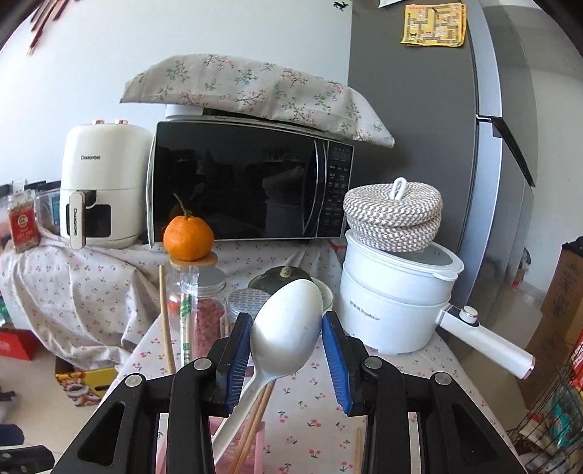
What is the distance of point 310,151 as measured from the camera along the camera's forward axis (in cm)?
50.5

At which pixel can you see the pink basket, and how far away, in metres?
(258, 455), 0.115 metres

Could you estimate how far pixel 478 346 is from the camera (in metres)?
0.26

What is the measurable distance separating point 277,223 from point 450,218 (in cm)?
41.9

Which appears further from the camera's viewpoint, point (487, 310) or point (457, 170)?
point (487, 310)

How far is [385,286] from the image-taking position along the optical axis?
13.25 inches

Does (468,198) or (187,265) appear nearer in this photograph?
(187,265)

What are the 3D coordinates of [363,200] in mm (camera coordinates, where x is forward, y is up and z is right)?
(340, 56, 106)

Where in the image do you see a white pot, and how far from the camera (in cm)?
(395, 311), 33.4 cm

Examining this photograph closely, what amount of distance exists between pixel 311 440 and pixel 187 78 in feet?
1.91

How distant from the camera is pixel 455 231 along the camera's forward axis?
18.55 inches

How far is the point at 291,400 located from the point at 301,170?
17.45 inches

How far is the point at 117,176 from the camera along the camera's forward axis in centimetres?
40.5

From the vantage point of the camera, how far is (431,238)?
328 millimetres

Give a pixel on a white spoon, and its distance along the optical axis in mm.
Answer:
[287, 322], 107 mm

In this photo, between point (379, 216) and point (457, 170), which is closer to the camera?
point (379, 216)

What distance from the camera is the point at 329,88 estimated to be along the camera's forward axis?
18.02 inches

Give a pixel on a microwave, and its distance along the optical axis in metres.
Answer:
(248, 183), 0.477 metres

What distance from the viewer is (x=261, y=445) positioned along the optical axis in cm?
12.4

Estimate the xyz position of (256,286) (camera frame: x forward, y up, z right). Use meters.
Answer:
(0.387, -0.082, -0.059)

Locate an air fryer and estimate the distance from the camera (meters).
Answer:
(102, 187), 0.382 meters

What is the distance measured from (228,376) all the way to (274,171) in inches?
18.16
